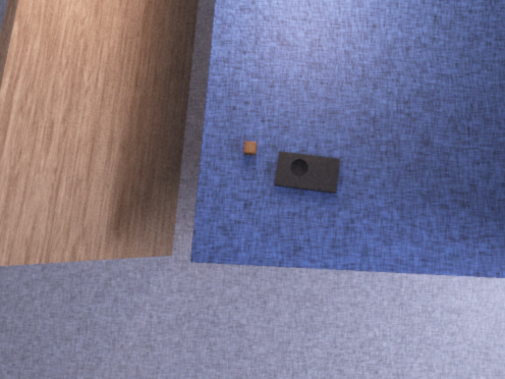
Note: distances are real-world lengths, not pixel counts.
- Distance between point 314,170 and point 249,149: 16 centimetres
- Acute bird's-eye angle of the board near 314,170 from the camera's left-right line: 9 degrees
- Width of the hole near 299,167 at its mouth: 4 centimetres
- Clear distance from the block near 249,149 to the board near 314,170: 5 centimetres
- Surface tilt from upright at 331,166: 90 degrees
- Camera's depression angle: 80 degrees
